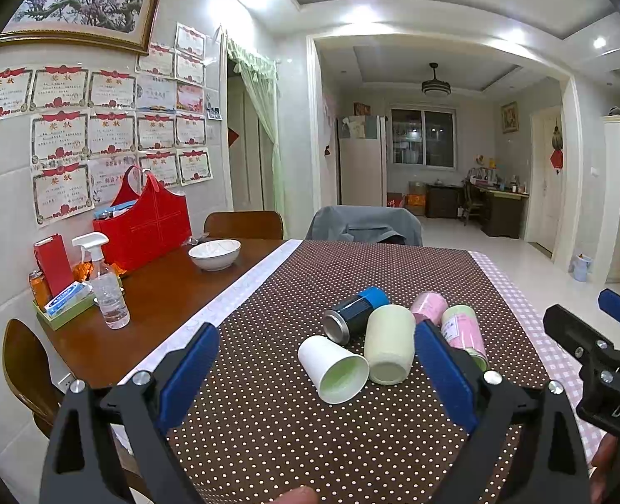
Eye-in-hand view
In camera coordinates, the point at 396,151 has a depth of 4.62 metres.
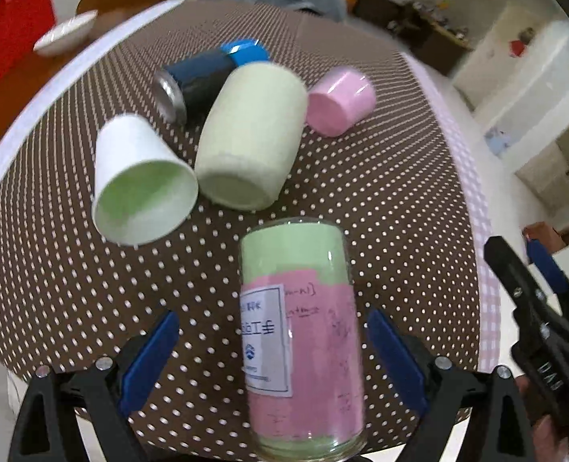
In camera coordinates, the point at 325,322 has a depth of 0.11 metres.
